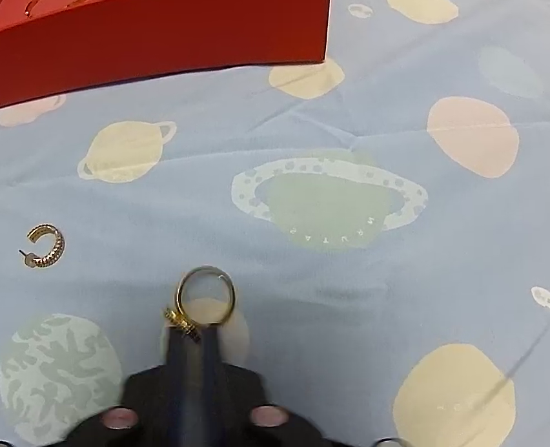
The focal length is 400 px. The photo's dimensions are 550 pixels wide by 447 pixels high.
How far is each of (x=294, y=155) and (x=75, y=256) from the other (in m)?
0.094

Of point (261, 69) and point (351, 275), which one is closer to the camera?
point (351, 275)

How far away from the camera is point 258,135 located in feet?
0.530

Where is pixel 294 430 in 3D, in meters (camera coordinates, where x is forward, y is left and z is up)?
(0.074, -0.006, -0.042)

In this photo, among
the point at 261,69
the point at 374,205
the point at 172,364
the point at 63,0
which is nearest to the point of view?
the point at 172,364

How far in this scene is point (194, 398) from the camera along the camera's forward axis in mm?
116

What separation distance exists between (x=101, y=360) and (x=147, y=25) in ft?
0.448

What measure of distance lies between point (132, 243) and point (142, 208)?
1.5cm

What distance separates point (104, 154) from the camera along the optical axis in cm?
16.0

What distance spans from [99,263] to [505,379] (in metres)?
0.154

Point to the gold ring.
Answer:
[206, 297]

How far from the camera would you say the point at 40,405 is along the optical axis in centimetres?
11.2

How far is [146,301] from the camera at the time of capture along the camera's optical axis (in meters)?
0.131

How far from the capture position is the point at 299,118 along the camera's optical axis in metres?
0.166

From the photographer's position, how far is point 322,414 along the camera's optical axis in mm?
114

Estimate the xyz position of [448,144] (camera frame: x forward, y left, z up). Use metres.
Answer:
(0.160, -0.076, 0.034)

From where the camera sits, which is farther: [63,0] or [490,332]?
[63,0]

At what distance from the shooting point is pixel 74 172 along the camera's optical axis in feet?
0.513
